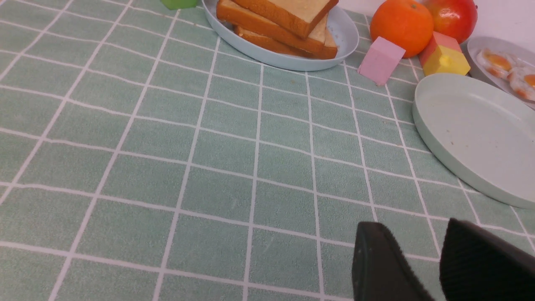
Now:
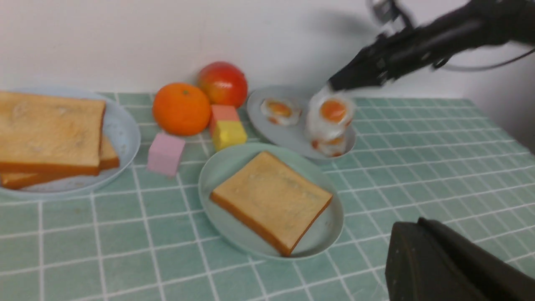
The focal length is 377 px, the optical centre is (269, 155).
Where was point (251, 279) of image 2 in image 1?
[462, 202]
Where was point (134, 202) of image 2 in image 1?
[345, 92]
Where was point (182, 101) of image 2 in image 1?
[409, 13]
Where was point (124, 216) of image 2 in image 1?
[334, 100]
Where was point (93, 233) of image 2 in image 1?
[306, 102]
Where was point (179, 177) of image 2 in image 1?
[387, 88]
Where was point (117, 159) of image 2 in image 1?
[335, 49]
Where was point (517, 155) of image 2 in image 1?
out of view
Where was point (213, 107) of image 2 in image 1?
[435, 33]
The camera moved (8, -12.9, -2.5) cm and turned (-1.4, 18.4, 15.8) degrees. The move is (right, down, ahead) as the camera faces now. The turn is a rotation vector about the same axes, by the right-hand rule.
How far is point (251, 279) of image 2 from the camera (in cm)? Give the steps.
In image 1: (462, 202)
Lens distortion: small
Corrected for the turn = (462, 202) rotated by (1.4, -18.4, -15.8) degrees = (331, 155)
Disparity in y = 155 - 279 = -124 px
Pixels from centre = 155 - 155 = 0 px
Depth = (focal length * move down - pixels from centre * move ahead) / disparity = (377 * (-12.9) - 0 * (-2.5)) / (-124) = (-4863.3 - 0) / (-124) = -4863.3 / (-124) = 39.2 cm
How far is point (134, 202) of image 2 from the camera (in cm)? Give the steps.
In image 1: (345, 92)
Lens distortion: small
Corrected for the turn = (345, 92) rotated by (1.4, -18.4, -15.8) degrees = (203, 81)
Disparity in y = 81 - 202 = -121 px
Pixels from centre = 81 - 155 = -74 px
Depth = (focal length * move down - pixels from centre * move ahead) / disparity = (377 * (-12.9) - (-74) * (-2.5)) / (-121) = (-4863.3 - 185) / (-121) = -5048.3 / (-121) = 41.7 cm
